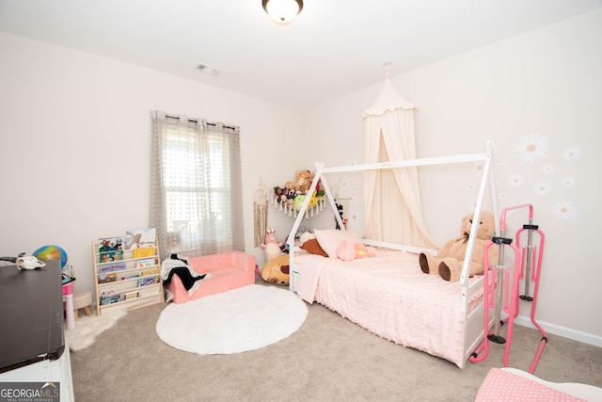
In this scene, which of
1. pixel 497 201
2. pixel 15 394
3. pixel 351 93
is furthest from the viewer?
pixel 351 93

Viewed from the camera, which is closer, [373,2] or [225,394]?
[225,394]

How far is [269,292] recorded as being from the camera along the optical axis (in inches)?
128

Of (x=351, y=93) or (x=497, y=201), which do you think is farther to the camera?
(x=351, y=93)

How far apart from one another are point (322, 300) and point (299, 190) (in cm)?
177

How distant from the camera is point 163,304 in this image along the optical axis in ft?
9.83

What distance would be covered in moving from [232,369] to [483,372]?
1.71 m

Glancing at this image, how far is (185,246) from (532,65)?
4020mm

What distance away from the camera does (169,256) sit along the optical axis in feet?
10.7

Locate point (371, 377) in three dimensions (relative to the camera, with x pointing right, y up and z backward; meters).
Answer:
(0.46, -1.16, -1.84)

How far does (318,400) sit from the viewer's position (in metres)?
1.64

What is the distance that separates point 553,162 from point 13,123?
4775 millimetres

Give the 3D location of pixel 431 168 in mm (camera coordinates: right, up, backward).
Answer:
(1486, 365, -3168)

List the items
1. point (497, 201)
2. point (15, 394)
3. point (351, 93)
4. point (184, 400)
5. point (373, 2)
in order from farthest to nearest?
point (351, 93) > point (497, 201) > point (373, 2) > point (184, 400) > point (15, 394)

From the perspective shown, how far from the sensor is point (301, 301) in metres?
3.00

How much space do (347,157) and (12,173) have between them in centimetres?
363

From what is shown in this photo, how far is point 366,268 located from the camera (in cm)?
273

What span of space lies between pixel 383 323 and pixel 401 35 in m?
2.52

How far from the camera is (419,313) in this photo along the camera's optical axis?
211 cm

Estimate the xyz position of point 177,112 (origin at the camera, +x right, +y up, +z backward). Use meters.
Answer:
(-1.50, 1.07, -3.38)

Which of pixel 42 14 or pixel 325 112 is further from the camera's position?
pixel 325 112

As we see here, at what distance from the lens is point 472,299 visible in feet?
6.78

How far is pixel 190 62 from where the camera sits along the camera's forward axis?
2.99 meters
